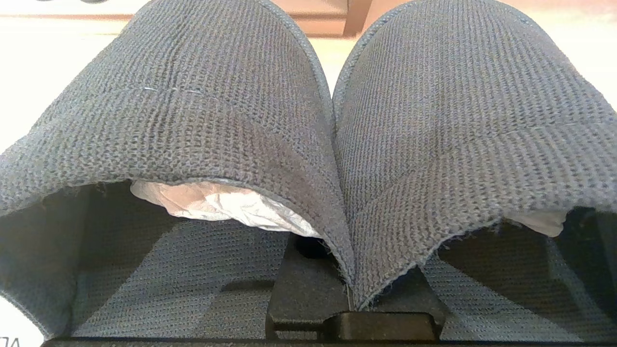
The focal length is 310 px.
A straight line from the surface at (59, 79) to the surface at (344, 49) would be 57 centimeters long.
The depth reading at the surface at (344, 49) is 61 centimeters.
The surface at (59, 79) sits 61 centimeters from the camera.
